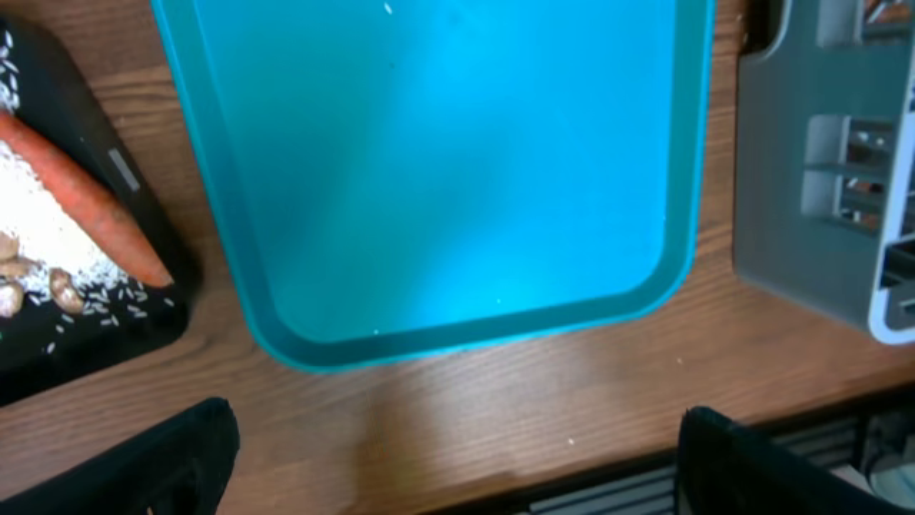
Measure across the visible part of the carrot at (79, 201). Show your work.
True span ≈ 2.1 cm
Opposite edges: (68, 213), (97, 184)
Span in the image = √((97 − 68)² + (213 − 184)²) = 41 px
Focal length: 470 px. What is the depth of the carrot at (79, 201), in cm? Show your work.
Distance from the camera = focal length × true span ÷ span in the image = 470 × 2.1 ÷ 41 = 24.1 cm
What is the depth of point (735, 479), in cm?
7.7
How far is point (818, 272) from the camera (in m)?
0.282
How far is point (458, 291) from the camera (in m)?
0.321
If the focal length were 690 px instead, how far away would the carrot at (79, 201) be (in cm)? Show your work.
Distance from the camera = focal length × true span ÷ span in the image = 690 × 2.1 ÷ 41 = 35.3 cm
